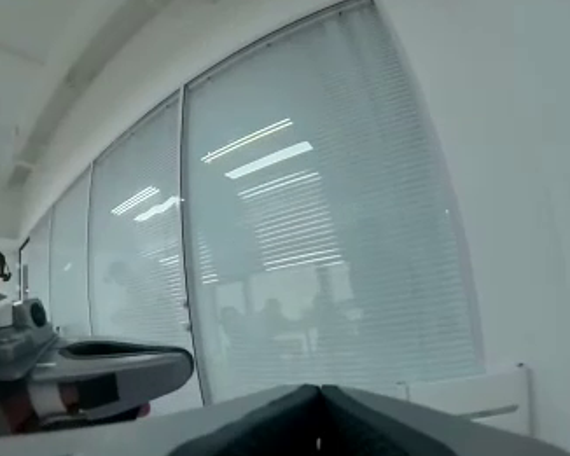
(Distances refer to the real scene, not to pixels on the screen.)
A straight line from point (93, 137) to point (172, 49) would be 41 inches long.
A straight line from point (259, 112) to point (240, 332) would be 36 inches long.
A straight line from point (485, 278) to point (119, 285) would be 71 inches long.
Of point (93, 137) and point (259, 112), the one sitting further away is point (93, 137).
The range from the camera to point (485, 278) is 23 inches.
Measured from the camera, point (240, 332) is 38 inches away.
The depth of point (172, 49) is 62 inches.
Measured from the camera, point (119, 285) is 58 inches away.
